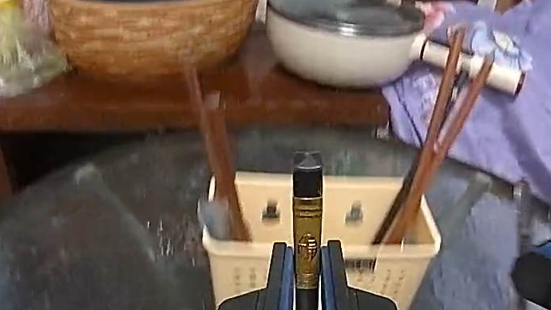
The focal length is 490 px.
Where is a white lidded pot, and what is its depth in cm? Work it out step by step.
Pixel: (343, 40)
Opposite edges: (268, 34), (422, 34)
Span in the image = 422 − 268 = 154 px
Physical span ≈ 25.6 cm
Distance from the camera = focal length × physical span / span in the image = 490 × 25.6 / 154 = 81.5 cm
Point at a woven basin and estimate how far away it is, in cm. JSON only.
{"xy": [156, 16], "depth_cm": 68.1}
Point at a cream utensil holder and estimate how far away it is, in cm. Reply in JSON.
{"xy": [380, 274], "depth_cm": 29.0}
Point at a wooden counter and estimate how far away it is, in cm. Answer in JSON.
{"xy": [152, 104], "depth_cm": 72.0}
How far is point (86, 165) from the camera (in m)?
0.58
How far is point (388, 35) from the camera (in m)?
0.76
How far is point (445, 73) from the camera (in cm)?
31.7
